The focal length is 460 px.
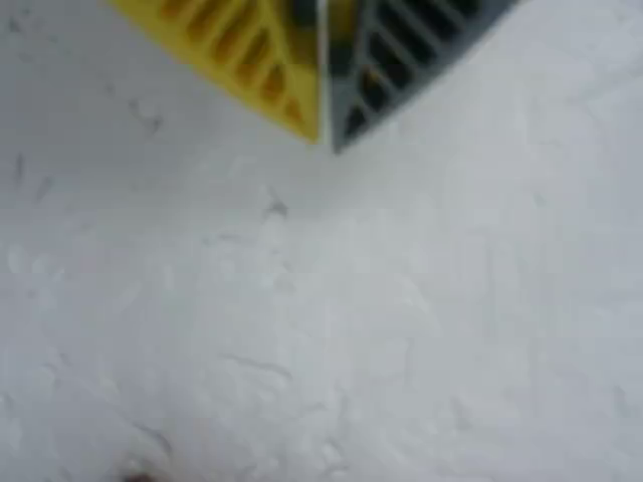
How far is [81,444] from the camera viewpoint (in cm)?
14.8

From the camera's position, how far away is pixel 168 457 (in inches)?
5.76

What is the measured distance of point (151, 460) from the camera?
0.146 meters

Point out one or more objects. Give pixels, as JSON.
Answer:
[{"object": "mat", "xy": [332, 331]}]

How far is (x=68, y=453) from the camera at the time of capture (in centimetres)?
14.7
